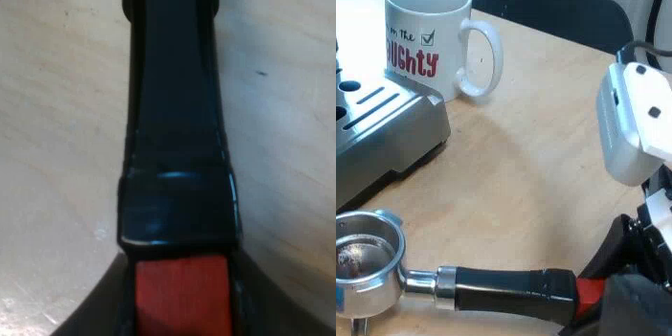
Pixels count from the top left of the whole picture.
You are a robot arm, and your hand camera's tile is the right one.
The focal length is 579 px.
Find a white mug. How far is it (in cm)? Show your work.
Pixel: (431, 37)
Opposite edges: (386, 41), (499, 37)
Size in pixels = √((499 - 386)² + (41 - 37)²) = 113 px
Actual size ≈ 10.7 cm
Depth = focal length · actual size / size in pixels = 579 · 10.7 / 113 = 54.8 cm
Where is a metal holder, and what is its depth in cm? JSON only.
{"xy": [354, 262], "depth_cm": 35.0}
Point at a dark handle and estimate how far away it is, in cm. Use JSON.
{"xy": [502, 289], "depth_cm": 34.1}
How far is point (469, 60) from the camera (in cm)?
64.6
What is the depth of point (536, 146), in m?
0.529
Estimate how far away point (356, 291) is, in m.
0.321
